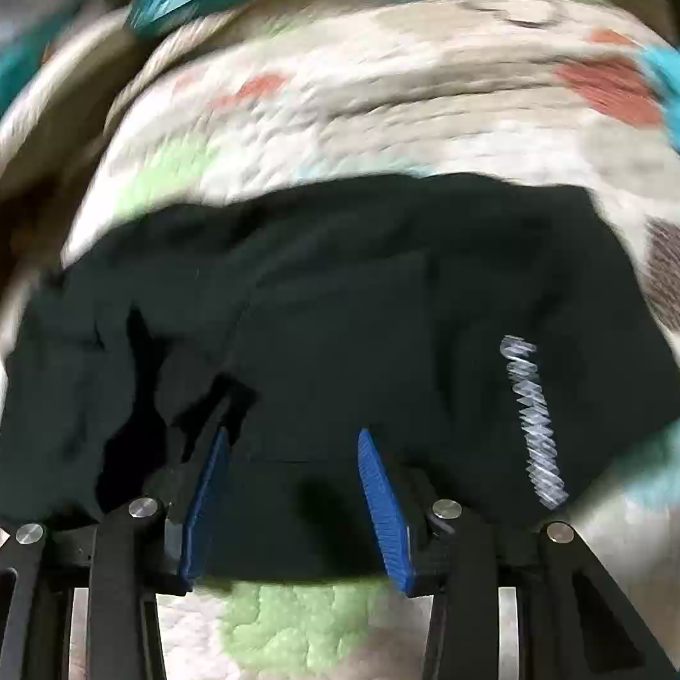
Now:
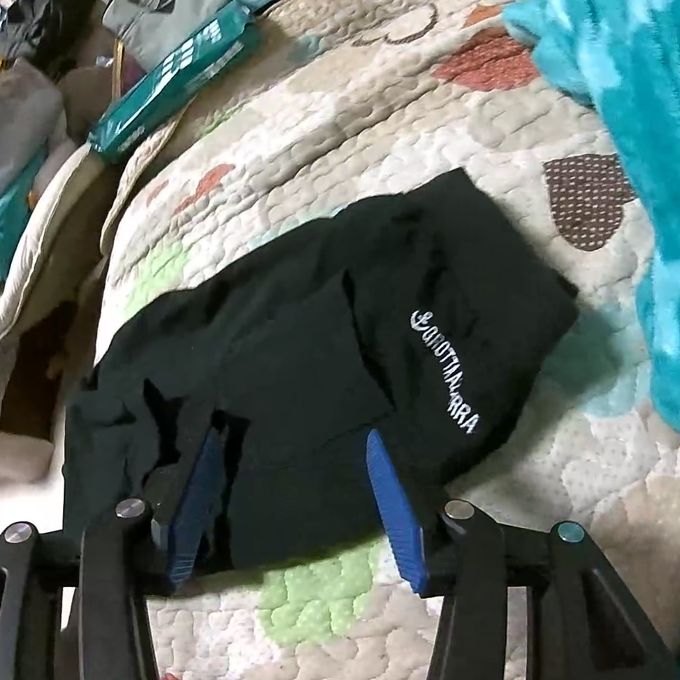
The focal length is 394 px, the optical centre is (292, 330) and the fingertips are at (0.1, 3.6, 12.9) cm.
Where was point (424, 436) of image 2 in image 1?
[487, 486]
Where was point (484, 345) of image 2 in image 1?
[585, 407]
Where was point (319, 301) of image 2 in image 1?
[385, 276]
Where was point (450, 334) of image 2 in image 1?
[550, 379]
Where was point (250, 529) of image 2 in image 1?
[238, 532]
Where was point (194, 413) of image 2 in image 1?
[186, 366]
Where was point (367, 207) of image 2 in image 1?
[472, 187]
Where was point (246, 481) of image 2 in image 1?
[240, 472]
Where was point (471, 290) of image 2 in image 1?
[583, 335]
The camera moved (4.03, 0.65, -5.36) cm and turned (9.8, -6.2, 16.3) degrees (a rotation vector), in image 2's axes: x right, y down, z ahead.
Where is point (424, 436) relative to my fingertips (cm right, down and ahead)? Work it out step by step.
Same point in image 1: (487, 486)
Lens distortion: too large to triangulate
Depth ≈ 15.6 cm
Right of the camera ≈ 5.6 cm
Down from the camera ≈ 4.5 cm
Offset = (right, down, depth) − fingertips = (5.6, 4.5, 15.6) − (0.1, 3.6, 12.9) = (5.5, 0.9, 2.7) cm
Is that point where the fingertips would close? no
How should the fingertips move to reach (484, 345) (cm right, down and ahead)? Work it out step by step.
Same point in image 1: (585, 407)
Lens distortion: too large to triangulate
Depth ≈ 14.4 cm
Right of the camera ≈ 7.7 cm
Down from the camera ≈ 0.6 cm
Offset = (right, down, depth) − fingertips = (7.7, 0.6, 14.4) − (0.1, 3.6, 12.9) = (7.6, -3.0, 1.5) cm
Is that point where the fingertips would close? no
